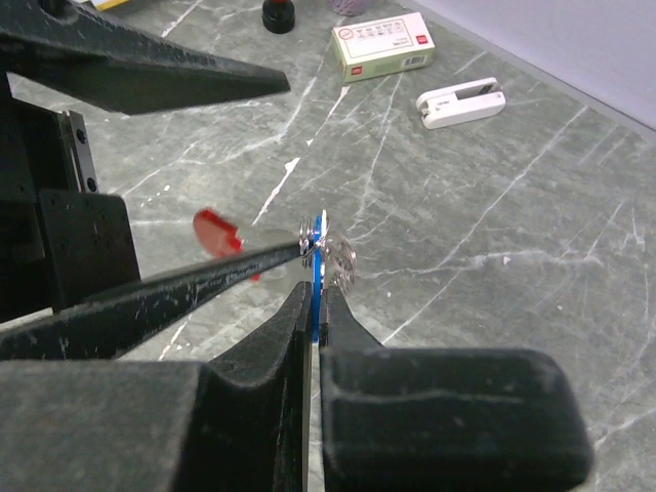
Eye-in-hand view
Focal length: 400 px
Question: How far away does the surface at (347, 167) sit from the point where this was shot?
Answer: 46.0 centimeters

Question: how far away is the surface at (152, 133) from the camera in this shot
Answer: 44.7 centimeters

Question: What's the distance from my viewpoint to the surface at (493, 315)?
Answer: 42.8 centimeters

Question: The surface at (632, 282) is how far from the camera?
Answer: 45.6 centimeters

